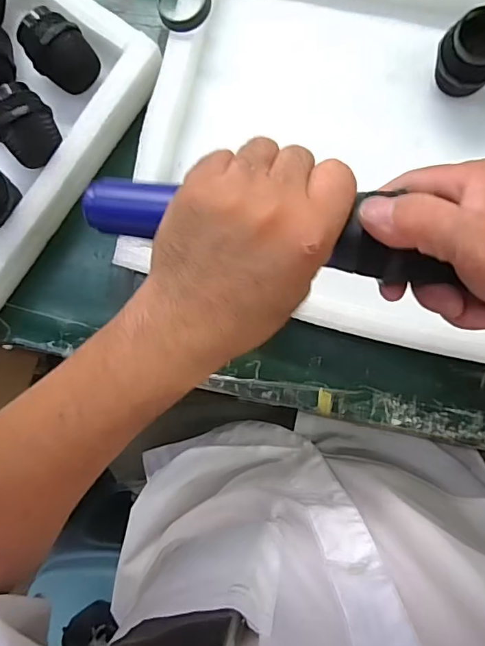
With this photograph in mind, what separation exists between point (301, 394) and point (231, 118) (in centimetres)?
24.7

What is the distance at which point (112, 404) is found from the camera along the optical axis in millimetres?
243

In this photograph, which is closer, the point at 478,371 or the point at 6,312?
the point at 478,371

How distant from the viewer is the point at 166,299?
0.795ft

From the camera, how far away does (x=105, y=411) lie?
0.799 ft

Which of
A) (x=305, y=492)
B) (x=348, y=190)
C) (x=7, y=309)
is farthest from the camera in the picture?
(x=7, y=309)

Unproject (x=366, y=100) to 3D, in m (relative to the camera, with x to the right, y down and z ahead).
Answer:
(0.105, -0.189, 0.405)

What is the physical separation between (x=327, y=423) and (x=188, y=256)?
12.33 inches

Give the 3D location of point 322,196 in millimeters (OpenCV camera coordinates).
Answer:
(38, -60, 227)

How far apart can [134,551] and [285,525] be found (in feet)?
0.638

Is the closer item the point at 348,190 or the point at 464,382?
the point at 348,190

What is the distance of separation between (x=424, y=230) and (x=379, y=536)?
21.4cm

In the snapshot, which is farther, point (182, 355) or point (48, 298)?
point (48, 298)

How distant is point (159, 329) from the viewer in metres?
0.241

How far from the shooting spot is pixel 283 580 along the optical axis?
30.0cm

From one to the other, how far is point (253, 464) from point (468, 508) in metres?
0.192

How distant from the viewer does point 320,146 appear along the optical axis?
0.413 meters

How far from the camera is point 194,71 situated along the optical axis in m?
0.407

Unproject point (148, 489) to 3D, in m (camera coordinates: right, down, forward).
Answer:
(-0.098, 0.174, 0.510)

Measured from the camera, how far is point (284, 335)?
0.416 meters

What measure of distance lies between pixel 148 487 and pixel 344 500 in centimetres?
23.4

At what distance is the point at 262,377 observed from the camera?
0.416 metres

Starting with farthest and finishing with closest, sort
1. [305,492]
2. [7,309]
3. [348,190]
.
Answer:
[7,309] > [305,492] > [348,190]
